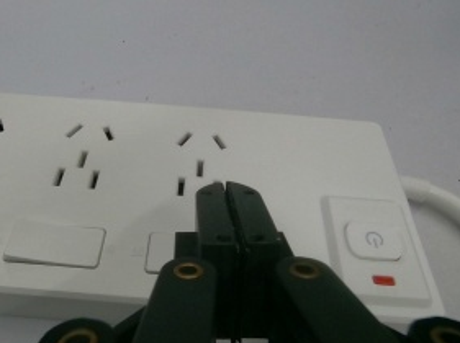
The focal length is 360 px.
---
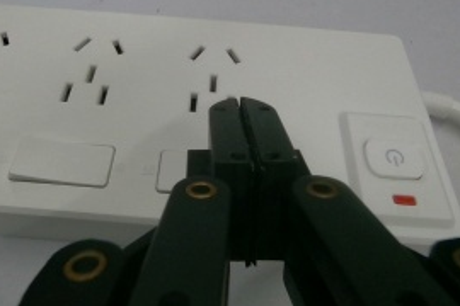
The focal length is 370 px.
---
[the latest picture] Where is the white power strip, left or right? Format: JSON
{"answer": "left"}
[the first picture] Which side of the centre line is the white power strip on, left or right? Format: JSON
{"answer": "left"}
